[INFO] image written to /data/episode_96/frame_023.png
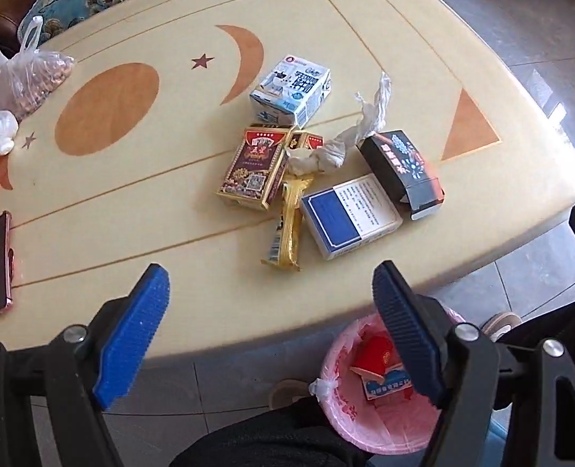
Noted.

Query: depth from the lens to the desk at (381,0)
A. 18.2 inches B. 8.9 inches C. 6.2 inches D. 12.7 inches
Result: A. 18.2 inches
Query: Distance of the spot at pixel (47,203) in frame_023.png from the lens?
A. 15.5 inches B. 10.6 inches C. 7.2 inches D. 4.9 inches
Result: A. 15.5 inches
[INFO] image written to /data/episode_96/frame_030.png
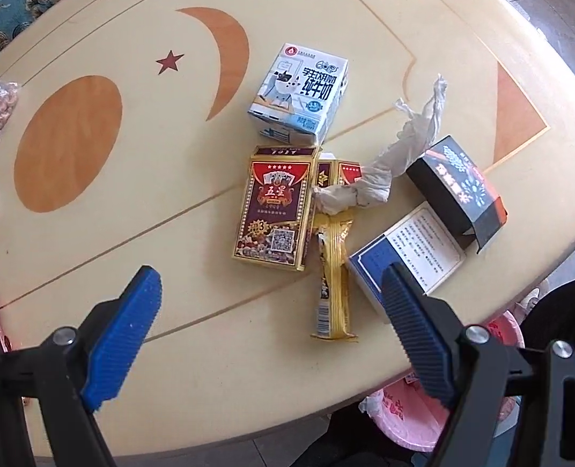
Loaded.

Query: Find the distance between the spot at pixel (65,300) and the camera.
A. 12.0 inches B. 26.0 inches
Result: A. 12.0 inches
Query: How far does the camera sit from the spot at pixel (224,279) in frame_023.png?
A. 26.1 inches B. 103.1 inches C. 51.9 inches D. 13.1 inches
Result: D. 13.1 inches
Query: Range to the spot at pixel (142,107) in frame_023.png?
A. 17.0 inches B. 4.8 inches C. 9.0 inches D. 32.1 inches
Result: A. 17.0 inches
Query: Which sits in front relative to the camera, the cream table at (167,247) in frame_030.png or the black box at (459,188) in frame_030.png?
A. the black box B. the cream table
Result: A. the black box
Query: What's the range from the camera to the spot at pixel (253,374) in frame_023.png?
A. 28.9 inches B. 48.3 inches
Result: A. 28.9 inches
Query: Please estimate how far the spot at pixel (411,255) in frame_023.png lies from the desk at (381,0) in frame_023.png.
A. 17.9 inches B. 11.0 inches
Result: A. 17.9 inches
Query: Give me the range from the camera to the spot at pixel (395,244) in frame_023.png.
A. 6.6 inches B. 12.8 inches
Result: B. 12.8 inches
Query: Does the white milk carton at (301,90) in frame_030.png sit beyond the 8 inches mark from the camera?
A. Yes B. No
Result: A. Yes
